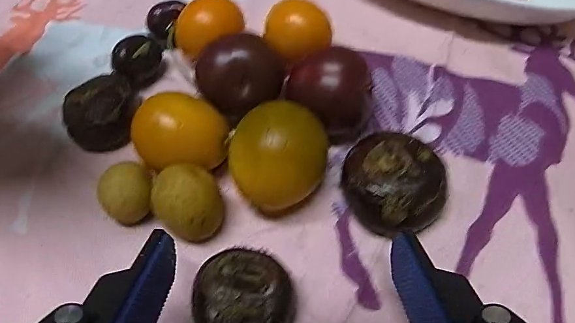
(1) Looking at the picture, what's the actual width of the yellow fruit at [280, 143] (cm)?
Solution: roughly 3.8 cm
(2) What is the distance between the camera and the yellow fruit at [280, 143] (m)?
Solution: roughly 0.140 m
